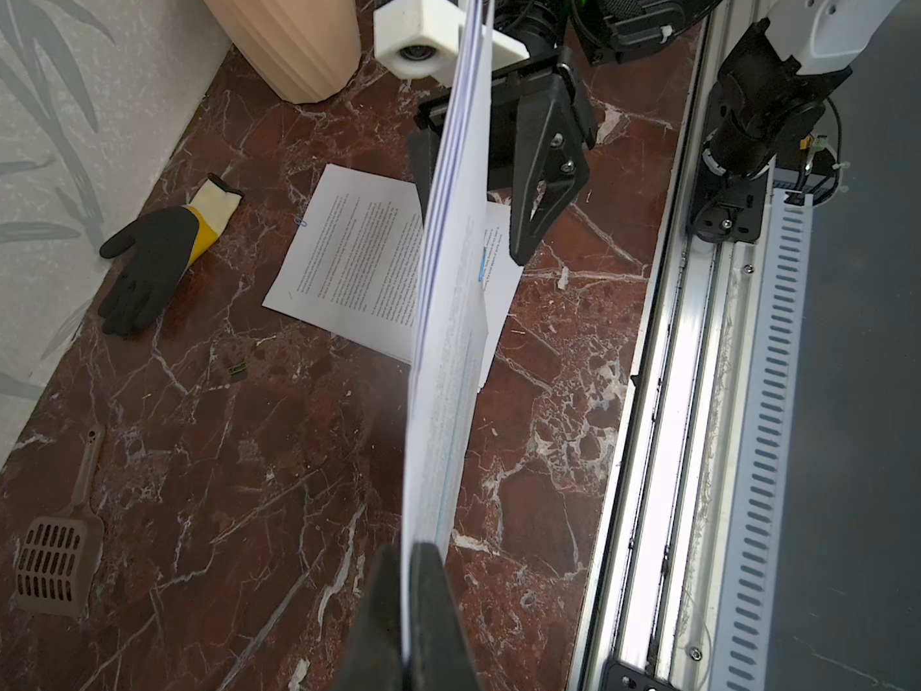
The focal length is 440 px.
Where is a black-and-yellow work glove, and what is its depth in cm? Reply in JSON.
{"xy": [172, 236], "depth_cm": 59.5}
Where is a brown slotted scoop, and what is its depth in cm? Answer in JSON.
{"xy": [59, 555], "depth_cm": 49.1}
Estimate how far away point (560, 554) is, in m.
0.422
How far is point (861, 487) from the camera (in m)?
0.391
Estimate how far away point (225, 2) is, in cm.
50.8
